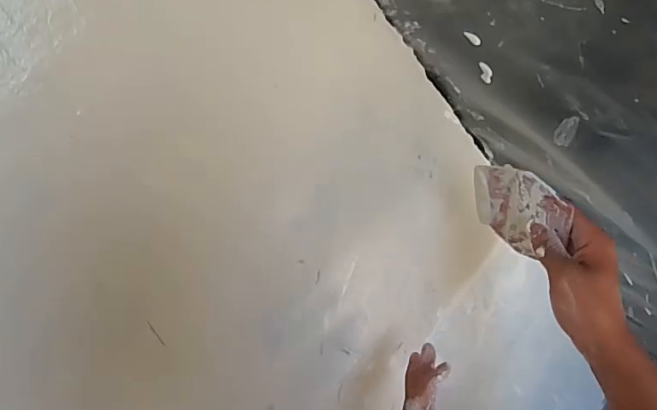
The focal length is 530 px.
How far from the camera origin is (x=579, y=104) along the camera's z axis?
38.2 centimetres

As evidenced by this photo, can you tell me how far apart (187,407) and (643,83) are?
0.446 meters

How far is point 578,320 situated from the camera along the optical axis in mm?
352

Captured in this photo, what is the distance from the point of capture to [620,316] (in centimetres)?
35.1

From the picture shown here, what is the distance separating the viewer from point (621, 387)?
343 mm

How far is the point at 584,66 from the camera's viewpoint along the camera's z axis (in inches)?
13.48

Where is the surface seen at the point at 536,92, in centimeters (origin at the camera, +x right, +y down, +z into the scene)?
(17.1, -9.4, 40.3)

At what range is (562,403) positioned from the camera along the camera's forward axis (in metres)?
0.785

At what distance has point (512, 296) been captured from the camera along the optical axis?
0.624 m

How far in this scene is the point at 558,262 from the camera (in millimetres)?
373

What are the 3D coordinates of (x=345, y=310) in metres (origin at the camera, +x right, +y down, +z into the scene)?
(0.015, 0.098, 0.483)

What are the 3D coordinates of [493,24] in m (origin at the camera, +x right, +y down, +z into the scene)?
(0.123, -0.138, 0.367)

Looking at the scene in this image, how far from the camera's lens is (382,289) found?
50.0 cm

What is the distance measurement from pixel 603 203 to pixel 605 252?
0.455 feet
